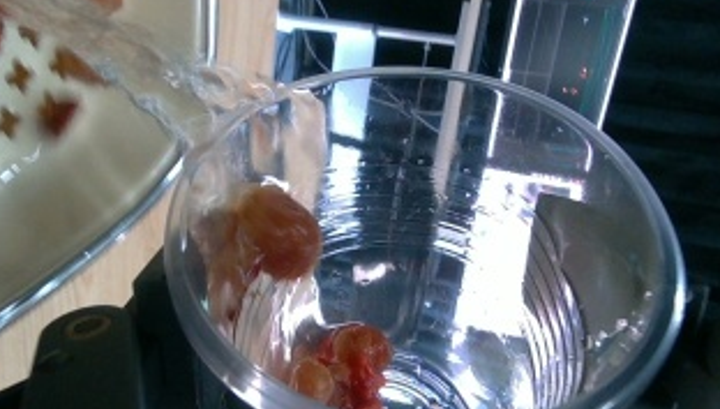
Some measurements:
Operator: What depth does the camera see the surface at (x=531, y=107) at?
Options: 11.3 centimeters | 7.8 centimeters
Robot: 11.3 centimeters
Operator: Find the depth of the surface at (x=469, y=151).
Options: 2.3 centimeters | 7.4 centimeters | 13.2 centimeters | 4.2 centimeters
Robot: 13.2 centimeters
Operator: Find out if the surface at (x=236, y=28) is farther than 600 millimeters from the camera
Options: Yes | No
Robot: No
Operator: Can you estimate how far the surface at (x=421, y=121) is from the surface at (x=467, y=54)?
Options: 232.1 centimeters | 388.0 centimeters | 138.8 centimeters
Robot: 138.8 centimeters
